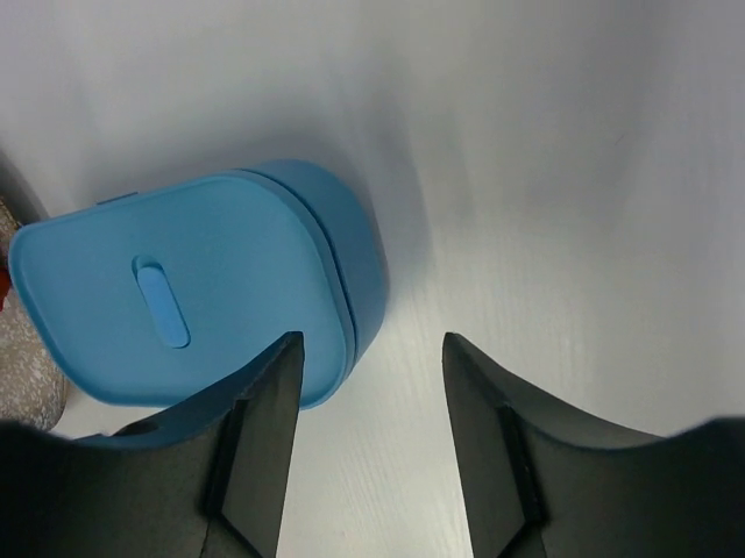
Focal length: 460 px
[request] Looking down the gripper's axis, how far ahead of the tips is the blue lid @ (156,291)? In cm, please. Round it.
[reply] 5 cm
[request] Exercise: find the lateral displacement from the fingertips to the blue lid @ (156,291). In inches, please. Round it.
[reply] left by 4 in
